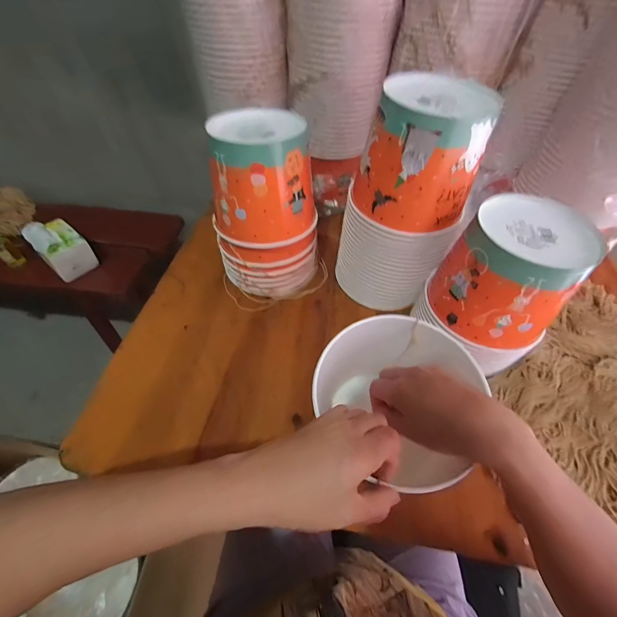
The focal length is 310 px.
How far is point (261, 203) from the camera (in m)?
0.410
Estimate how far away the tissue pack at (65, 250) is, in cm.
79.7
